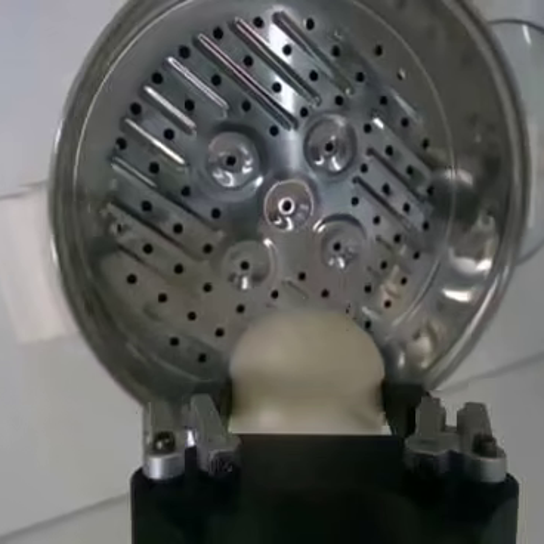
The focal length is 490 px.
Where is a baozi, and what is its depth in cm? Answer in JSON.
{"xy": [308, 370], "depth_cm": 22.7}
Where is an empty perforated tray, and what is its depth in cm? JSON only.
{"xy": [287, 192], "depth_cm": 33.9}
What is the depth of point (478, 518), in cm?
12.8
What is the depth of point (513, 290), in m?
0.636
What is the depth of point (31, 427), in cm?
46.4
